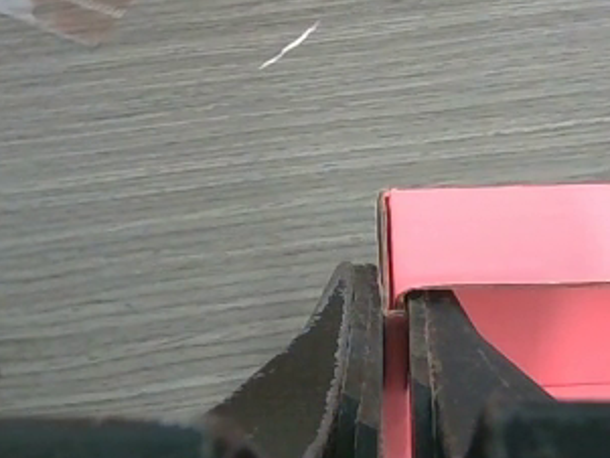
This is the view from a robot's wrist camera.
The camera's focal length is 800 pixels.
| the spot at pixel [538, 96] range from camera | 23.9 centimeters. |
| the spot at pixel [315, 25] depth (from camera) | 26.8 centimeters. |
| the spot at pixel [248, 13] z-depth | 27.5 centimeters. |
